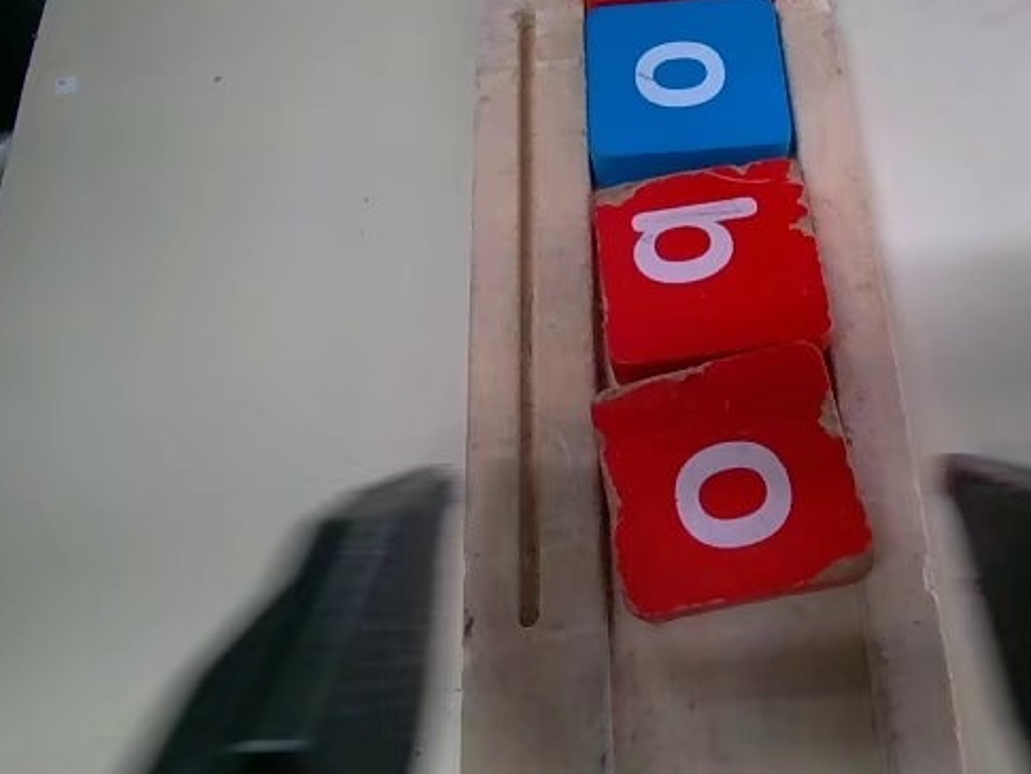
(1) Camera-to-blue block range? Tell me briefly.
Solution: I'd estimate 13.4 centimetres.
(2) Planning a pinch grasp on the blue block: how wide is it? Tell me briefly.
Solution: About 3.2 centimetres, judging by the image.
